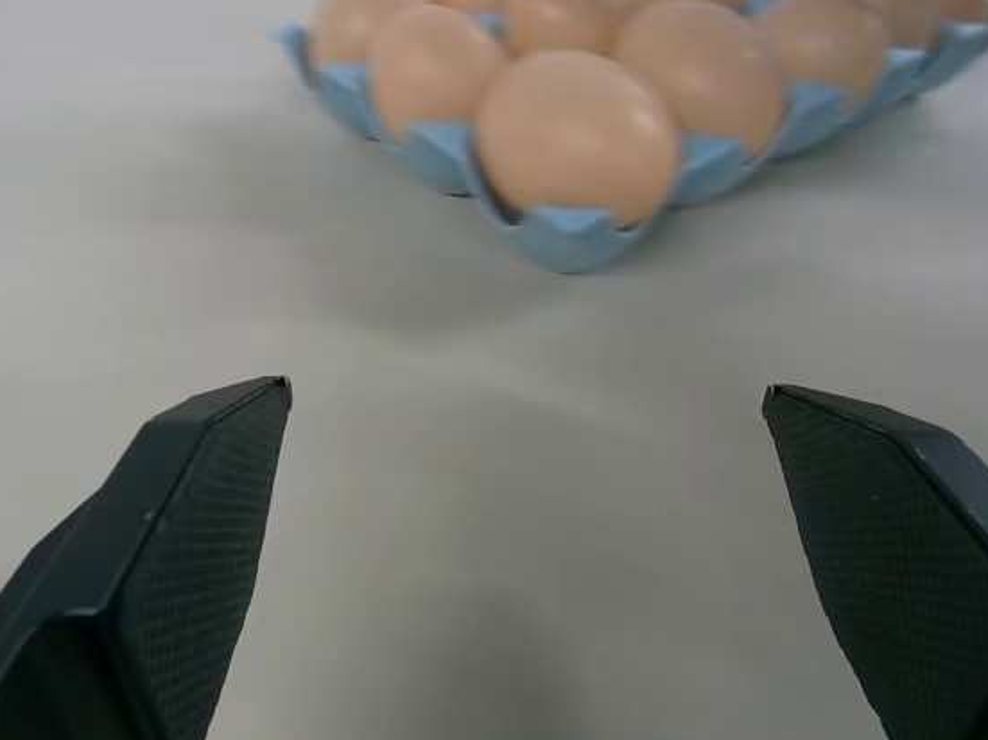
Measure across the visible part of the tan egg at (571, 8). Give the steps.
Actual span ≈ 2.9 cm
Opposite edges: (505, 10), (622, 8)
Span in pixels = √((622 - 505)² + (10 - 8)²) = 117 px
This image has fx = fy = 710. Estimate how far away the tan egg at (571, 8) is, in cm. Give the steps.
Distance = focal length · actual span / span in pixels = 710 · 2.9 / 117 = 17.6 cm
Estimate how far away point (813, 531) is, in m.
0.090
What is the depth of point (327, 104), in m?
0.179
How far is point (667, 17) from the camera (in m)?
0.172
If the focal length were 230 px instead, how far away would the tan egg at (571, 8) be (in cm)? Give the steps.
Distance = focal length · actual span / span in pixels = 230 · 2.9 / 117 = 5.7 cm
